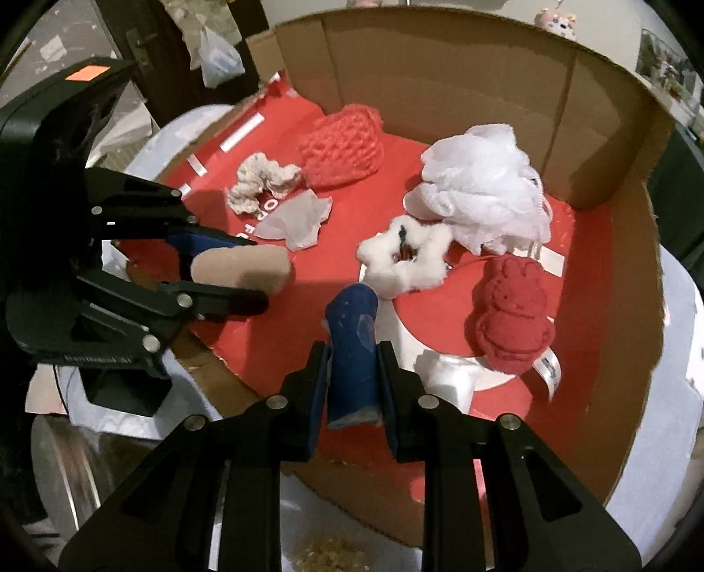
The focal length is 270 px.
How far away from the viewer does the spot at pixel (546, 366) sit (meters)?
~0.107 meters

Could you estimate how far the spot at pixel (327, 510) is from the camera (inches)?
~4.5 inches

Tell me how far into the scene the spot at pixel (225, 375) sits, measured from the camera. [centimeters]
~13.8 centimeters

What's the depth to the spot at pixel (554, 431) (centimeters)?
~9.6 centimeters

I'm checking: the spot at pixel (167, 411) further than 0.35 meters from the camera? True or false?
False

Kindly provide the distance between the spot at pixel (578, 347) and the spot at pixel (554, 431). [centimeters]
~5.3 centimeters

